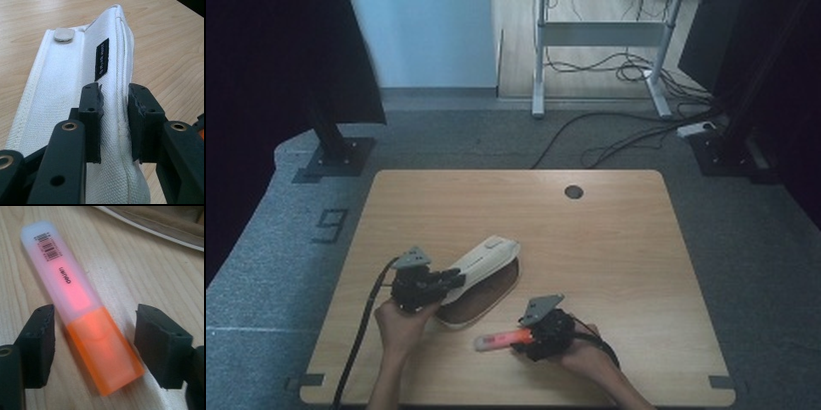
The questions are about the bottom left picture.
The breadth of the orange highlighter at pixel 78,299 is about 2.5cm.
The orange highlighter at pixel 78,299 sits 10.7cm from the camera.
